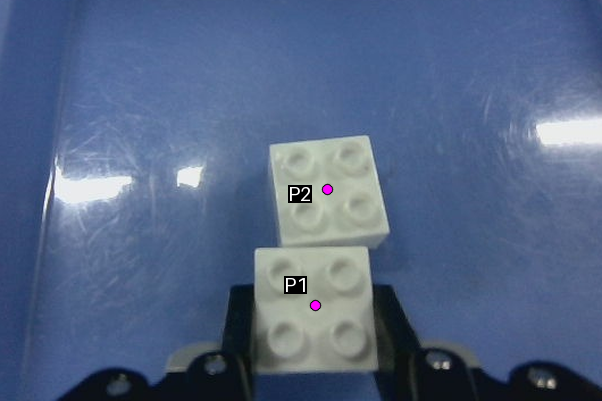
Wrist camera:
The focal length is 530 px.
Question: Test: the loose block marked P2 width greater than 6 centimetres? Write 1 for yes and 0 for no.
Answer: 0

